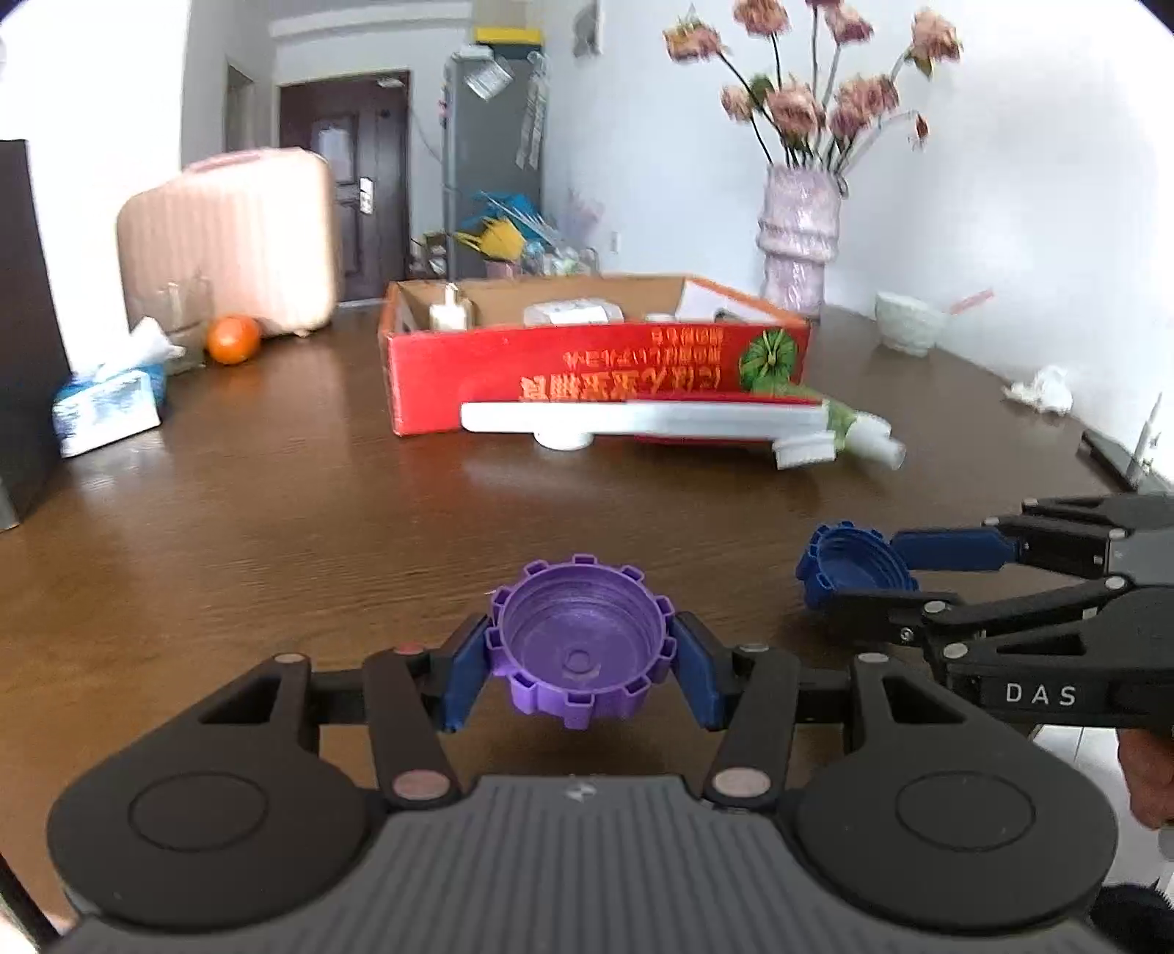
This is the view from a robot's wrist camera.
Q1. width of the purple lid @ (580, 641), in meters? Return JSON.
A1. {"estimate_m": 0.047}

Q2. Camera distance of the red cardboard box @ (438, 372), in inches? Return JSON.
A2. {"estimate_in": 13.3}

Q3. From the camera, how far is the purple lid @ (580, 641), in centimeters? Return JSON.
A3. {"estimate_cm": 15.2}

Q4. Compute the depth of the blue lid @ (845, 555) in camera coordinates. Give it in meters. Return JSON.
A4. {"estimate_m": 0.213}

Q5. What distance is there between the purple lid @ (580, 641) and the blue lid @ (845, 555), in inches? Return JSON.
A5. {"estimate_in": 5.0}

